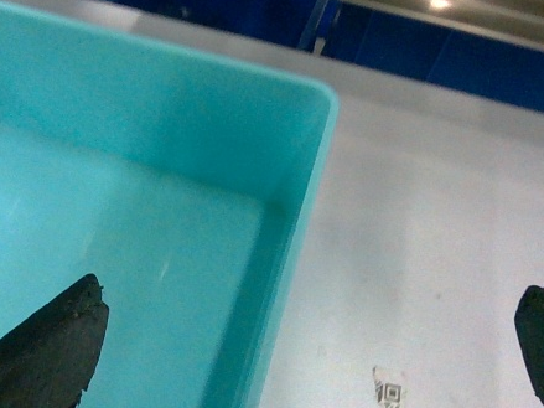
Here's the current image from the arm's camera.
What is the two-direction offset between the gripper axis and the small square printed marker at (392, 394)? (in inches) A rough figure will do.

right by 2 inches / down by 6 inches

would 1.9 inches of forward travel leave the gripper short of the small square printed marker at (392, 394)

yes

